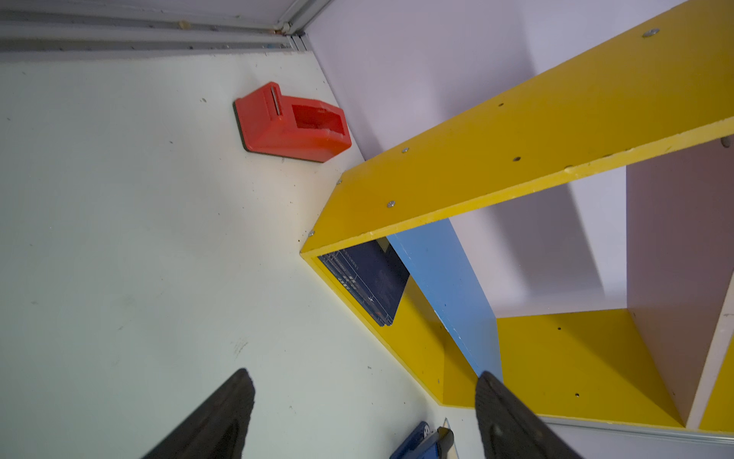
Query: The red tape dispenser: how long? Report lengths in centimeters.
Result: 15.8 centimeters.
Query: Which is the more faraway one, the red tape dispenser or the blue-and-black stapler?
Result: The blue-and-black stapler.
